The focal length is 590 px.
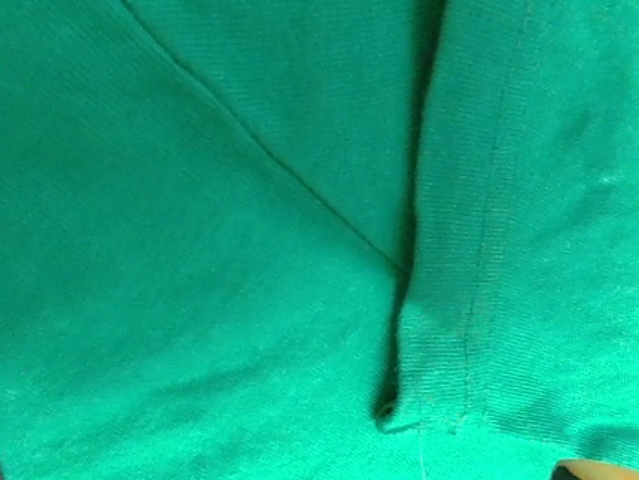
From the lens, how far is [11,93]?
7.6 centimetres

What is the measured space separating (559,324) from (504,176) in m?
0.039

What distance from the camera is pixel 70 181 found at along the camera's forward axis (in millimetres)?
83

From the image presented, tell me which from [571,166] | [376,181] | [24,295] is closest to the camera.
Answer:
[24,295]

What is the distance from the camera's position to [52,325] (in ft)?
0.286

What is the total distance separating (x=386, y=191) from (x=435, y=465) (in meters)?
0.068

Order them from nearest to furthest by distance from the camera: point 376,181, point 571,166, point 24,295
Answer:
1. point 24,295
2. point 376,181
3. point 571,166

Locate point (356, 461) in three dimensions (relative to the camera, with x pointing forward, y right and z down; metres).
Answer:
(0.125, 0.008, 0.048)

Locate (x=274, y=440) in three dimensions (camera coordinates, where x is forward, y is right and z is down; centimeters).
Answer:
(11.3, -0.9, 3.9)

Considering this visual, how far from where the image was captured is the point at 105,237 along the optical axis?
87 millimetres

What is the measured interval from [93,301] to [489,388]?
85mm

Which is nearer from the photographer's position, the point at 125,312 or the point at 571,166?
the point at 125,312

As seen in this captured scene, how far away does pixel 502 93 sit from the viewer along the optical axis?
4.52 inches

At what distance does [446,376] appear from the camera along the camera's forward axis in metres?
0.124

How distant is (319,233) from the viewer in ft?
0.346

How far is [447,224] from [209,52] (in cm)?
5.6

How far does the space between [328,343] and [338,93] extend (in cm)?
4.6

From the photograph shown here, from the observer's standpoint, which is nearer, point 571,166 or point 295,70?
point 295,70

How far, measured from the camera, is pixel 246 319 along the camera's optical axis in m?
0.101

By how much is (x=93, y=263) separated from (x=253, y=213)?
27 millimetres

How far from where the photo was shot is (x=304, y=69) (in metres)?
0.096

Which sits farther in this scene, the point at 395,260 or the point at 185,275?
the point at 395,260

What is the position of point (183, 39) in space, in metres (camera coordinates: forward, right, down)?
(0.085, -0.020, -0.029)
